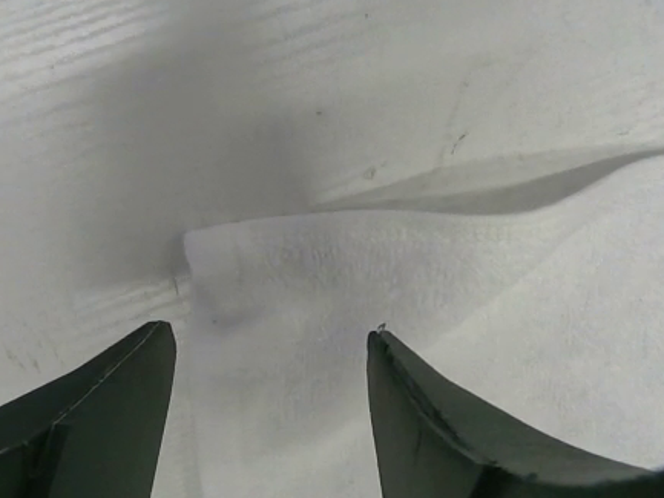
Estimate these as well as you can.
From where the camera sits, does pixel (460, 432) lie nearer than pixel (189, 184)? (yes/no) Yes.
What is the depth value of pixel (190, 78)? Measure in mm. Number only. 148
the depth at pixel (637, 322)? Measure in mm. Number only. 204
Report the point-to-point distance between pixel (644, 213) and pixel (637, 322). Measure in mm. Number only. 39
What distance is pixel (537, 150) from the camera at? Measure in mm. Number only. 174
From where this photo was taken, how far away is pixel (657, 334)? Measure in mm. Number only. 208
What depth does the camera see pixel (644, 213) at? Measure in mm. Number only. 188
